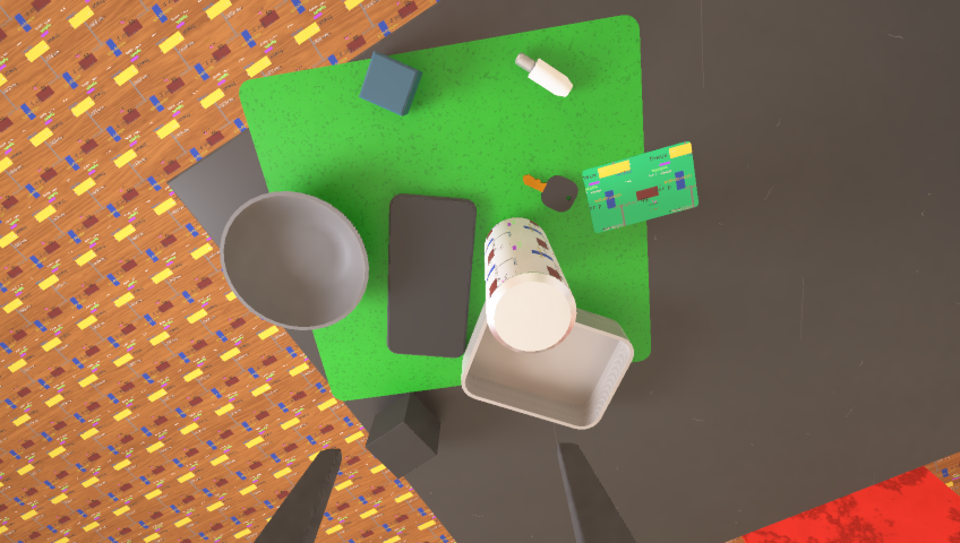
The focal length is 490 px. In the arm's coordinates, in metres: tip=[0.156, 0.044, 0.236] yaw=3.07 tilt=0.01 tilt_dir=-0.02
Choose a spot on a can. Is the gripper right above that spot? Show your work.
Can: at (525, 289)
Where the gripper would land: (468, 221)
Error right in the picture ~ 0.036 m
Error up in the picture ~ -0.007 m
Picture right, in the arm's axes = (cos(yaw), sin(yaw)) = (cos(3.07), sin(3.07)) = (-0.997, 0.072)
Picture up, in the arm's axes = (-sin(yaw), cos(yaw)) = (-0.072, -0.997)
Move = error right * picture right + error up * picture up = 0.036 * (-0.997, 0.072) + (-0.007) * (-0.072, -0.997) = (-0.035, 0.010) m
New position = tip + move = (0.156, 0.044) + (-0.035, 0.010) = (0.121, 0.054) m
Length of the move = sqrt((-0.035)**2 + 0.010**2) = 0.036 m
Lined up (within 0.02 m)? 0.036 >= 0.02, so no
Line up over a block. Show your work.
Block: at (391, 84)
Where the gripper would land: (468, 221)
Error right in the picture ~ -0.049 m
Error up in the picture ~ 0.104 m
Picture right, in the arm's axes = (cos(yaw), sin(yaw)) = (cos(3.07), sin(3.07)) = (-0.997, 0.072)
Picture up, in the arm's axes = (-sin(yaw), cos(yaw)) = (-0.072, -0.997)
Move = error right * picture right + error up * picture up = -0.049 * (-0.997, 0.072) + 0.104 * (-0.072, -0.997) = (0.041, -0.107) m
New position = tip + move = (0.156, 0.044) + (0.041, -0.107) = (0.197, -0.063) m
Length of the move = sqrt(0.041**2 + (-0.107)**2) = 0.115 m
Lined up before the move (within 0.02 m)? 0.115 >= 0.02, so no
